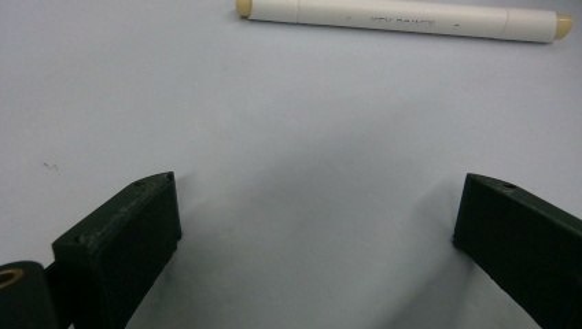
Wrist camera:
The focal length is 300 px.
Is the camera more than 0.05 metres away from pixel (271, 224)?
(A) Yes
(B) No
A
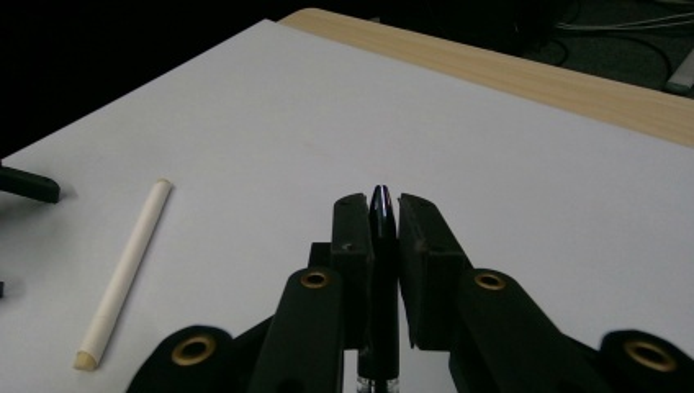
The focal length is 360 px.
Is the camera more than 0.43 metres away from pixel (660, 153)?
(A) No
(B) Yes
A
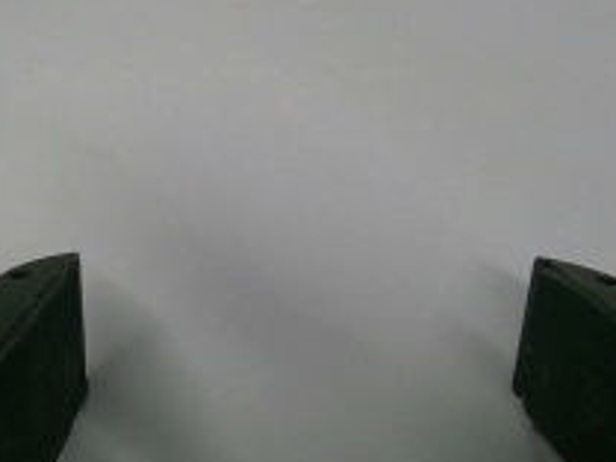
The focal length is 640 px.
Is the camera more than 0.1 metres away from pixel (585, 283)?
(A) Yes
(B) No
B
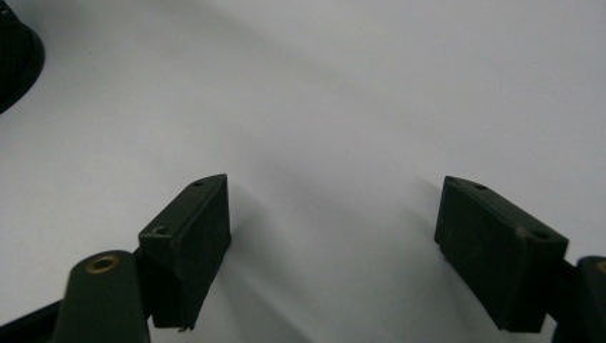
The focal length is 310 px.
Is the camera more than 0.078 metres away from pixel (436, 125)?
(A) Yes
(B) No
A
